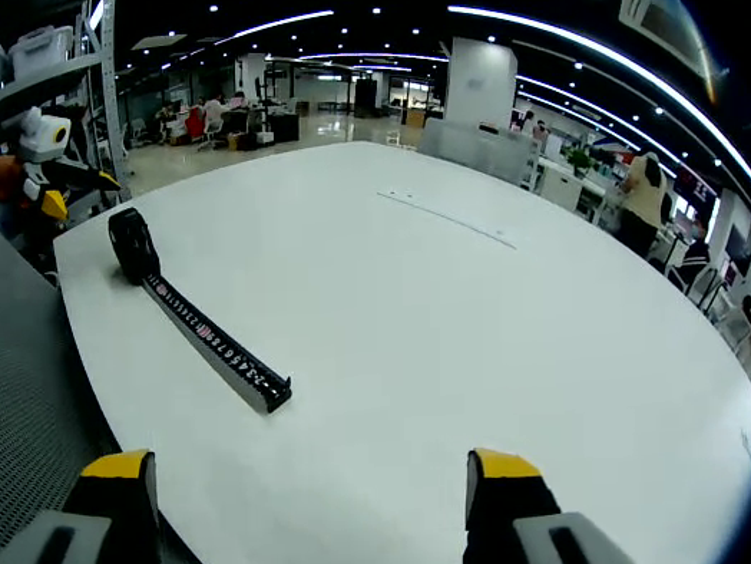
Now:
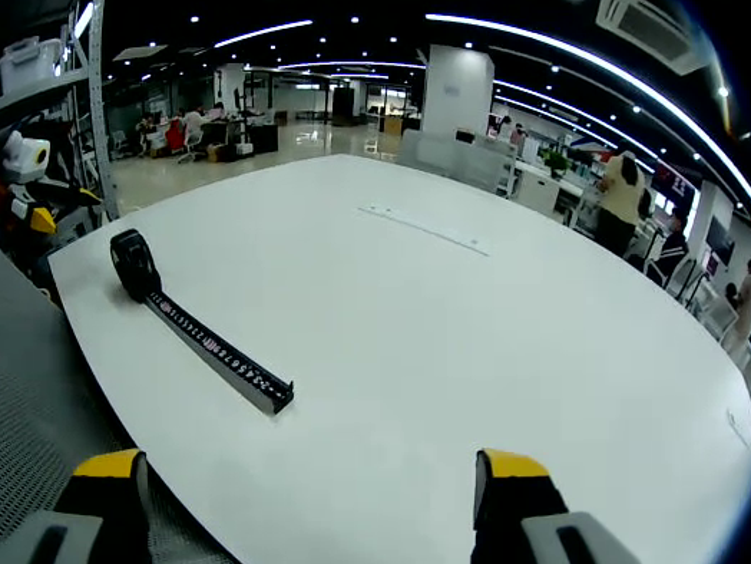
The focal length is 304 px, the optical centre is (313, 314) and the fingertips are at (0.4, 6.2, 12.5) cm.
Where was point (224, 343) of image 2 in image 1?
[218, 331]
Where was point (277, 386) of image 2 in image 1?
[272, 382]
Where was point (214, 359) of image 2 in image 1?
[206, 348]
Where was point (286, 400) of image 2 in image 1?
[282, 398]
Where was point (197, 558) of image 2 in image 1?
out of view
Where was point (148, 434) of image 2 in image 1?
[130, 429]
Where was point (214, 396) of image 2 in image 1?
[205, 390]
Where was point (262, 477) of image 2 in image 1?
[249, 485]
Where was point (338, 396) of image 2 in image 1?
[342, 395]
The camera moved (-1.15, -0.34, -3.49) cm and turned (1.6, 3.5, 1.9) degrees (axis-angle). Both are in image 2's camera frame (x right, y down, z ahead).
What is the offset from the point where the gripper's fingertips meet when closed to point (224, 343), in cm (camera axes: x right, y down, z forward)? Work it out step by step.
In image 1: (218, 331)
Lens distortion: small
Corrected for the turn = (218, 331) rotated by (-1.6, -3.5, -1.9) degrees = (198, 344)
Disparity in x = 198 - 224 = -26 px
Pixels from centre = 198 - 313 = -115 px
Depth = (focal length * move right - pixels from centre * move ahead) / disparity = (304 * (-1.15) - (-115) * (-3.49)) / (-26) = (-349.6 - 401.35) / (-26) = -750.95 / (-26) = 28.9 cm
Right of the camera ~ -8.8 cm
Down from the camera ~ 2.9 cm
From the fingertips = (right, down, depth) - fingertips = (-8.8, 2.9, 28.9) - (0.4, 6.2, 12.5) = (-9.2, -3.3, 16.4) cm
Between the fingers? no
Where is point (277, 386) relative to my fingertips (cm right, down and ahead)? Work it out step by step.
In image 1: (272, 382)
Lens distortion: small
Corrected for the turn = (272, 382) rotated by (-1.6, -3.5, -1.9) degrees = (255, 393)
Disparity in x = 255 - 277 = -22 px
Pixels from centre = 255 - 313 = -58 px
Depth = (focal length * move right - pixels from centre * move ahead) / disparity = (304 * (-1.15) - (-58) * (-3.49)) / (-22) = (-349.6 - 202.42) / (-22) = -552.02 / (-22) = 25.1 cm
Right of the camera ~ -3.0 cm
Down from the camera ~ 6.2 cm
From the fingertips = (right, down, depth) - fingertips = (-3.0, 6.2, 25.1) - (0.4, 6.2, 12.5) = (-3.4, 0.0, 12.6) cm
Between the fingers? no
